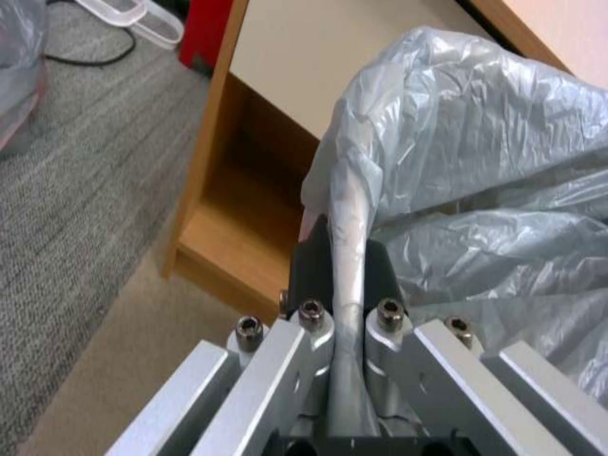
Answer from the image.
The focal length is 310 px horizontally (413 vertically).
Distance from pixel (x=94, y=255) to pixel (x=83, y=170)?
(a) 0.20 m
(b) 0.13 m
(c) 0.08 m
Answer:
(b)
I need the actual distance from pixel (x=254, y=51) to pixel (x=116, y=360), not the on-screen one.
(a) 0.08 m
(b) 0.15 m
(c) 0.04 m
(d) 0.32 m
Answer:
(d)
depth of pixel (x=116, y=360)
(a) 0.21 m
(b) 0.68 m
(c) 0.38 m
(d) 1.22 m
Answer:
(c)
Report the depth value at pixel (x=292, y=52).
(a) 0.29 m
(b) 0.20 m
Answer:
(a)
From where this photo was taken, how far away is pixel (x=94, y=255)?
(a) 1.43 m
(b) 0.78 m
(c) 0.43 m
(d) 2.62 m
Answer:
(c)
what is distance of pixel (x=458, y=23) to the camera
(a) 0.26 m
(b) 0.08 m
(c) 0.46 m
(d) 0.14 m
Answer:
(a)
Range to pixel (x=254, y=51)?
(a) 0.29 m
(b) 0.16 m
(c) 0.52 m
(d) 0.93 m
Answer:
(a)
